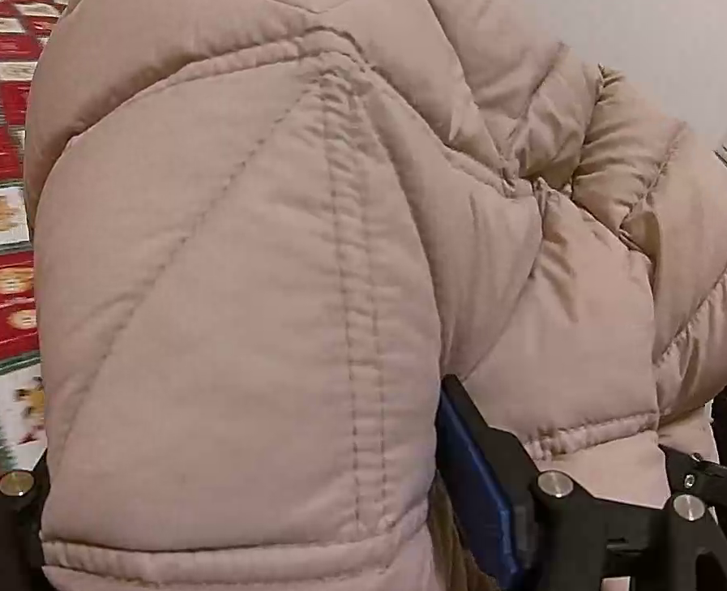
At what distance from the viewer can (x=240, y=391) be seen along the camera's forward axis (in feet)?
0.243

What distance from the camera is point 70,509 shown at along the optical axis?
63mm

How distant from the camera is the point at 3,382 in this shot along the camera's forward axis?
0.234m

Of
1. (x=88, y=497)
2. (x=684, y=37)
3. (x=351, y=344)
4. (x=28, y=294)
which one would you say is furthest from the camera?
(x=684, y=37)

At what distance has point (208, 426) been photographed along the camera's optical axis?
71 millimetres

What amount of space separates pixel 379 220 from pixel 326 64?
0.117ft

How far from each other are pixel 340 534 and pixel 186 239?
2.19 inches

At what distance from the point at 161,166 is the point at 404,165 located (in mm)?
50

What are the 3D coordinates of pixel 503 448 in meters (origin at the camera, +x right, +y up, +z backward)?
(0.028, -0.030, -0.092)

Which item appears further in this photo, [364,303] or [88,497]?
[364,303]

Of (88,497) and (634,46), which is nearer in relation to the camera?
(88,497)

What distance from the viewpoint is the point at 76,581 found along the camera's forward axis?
58mm

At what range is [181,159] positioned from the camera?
3.43 inches

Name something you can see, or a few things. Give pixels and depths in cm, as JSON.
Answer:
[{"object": "beige puffer jacket", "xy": [294, 262], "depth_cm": 8.5}]

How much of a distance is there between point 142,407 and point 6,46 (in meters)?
0.728

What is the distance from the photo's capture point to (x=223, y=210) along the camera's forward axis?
84mm

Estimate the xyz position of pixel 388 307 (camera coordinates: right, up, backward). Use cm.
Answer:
(0.5, -0.2, -9.2)

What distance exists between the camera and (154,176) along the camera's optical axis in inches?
3.36
